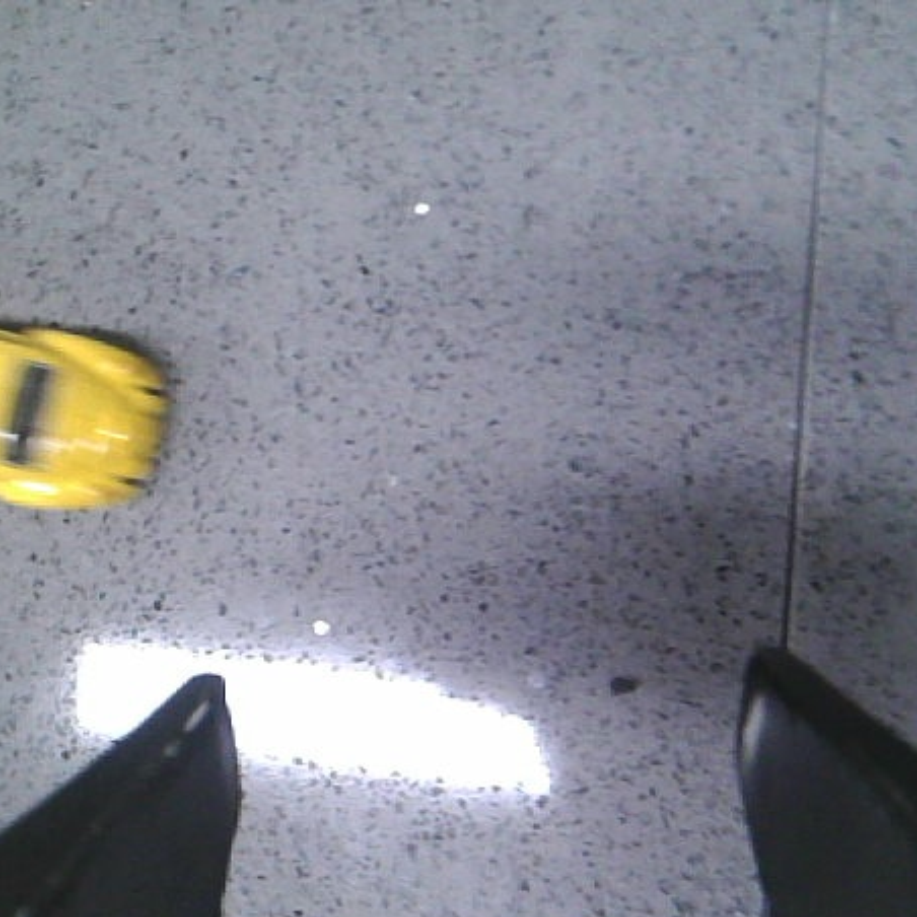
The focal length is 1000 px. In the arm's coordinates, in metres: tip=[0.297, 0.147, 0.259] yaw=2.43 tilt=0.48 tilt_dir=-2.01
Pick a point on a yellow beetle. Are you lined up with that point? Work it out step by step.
Yellow beetle: at (41, 416)
Going straight down, the gripper lands at: (578, 640)
Gap right in the image ~ -0.135 m
Gap up in the image ~ 0.062 m
Image right, in the arm's axes = (cos(yaw), sin(yaw)) = (cos(2.43), sin(2.43)) = (-0.757, 0.653)
Image up, in the arm's axes = (-sin(yaw), cos(yaw)) = (-0.653, -0.757)
Move = gap right * image right + gap up * image up = -0.135 * (-0.757, 0.653) + 0.062 * (-0.653, -0.757) = (0.062, -0.135) m
Target = tip + move = (0.297, 0.147) + (0.062, -0.135) = (0.359, 0.012) m
Distance to move = sqrt(0.062**2 + (-0.135)**2) = 0.149 m
Lined up (within 0.02 m)? 0.149 >= 0.02, so no
